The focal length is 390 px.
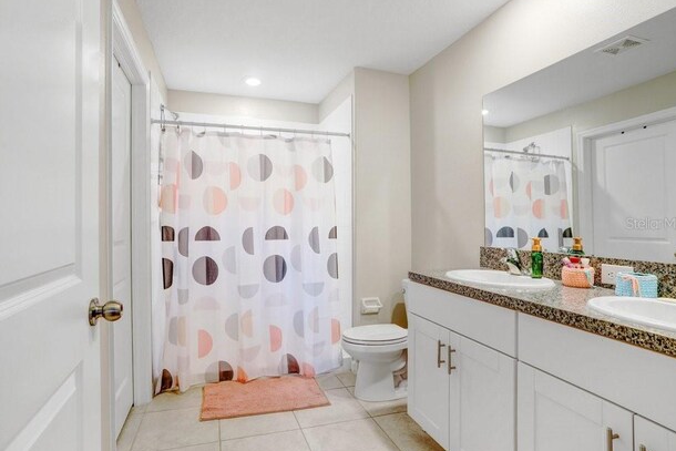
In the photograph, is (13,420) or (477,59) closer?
(13,420)

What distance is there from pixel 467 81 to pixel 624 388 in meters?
1.94

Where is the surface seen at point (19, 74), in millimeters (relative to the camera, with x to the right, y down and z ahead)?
(-441, -209, 532)

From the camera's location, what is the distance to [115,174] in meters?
2.02

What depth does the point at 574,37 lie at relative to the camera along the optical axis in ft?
5.76

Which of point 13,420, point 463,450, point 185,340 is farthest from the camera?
point 185,340

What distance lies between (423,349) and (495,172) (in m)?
1.10

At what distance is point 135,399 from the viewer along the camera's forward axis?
242 cm

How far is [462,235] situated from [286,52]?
5.70 feet

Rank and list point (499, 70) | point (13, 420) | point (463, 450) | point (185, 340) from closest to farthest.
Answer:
point (13, 420)
point (463, 450)
point (499, 70)
point (185, 340)

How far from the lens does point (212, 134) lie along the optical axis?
2.76m

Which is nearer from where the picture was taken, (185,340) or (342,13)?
(342,13)

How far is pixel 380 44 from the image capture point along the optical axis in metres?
2.58

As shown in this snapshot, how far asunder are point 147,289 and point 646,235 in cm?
259

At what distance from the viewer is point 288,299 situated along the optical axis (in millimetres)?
2926

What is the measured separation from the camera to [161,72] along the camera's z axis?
2991mm

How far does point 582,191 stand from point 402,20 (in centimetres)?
139

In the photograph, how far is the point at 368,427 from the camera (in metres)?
2.15

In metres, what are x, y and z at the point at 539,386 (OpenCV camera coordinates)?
(0.67, 0.53, 1.28)

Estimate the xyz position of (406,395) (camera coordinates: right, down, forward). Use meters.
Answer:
(0.44, 1.10, 2.51)

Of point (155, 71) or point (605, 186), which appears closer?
point (605, 186)

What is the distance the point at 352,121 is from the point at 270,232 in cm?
104

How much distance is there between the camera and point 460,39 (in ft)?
8.13
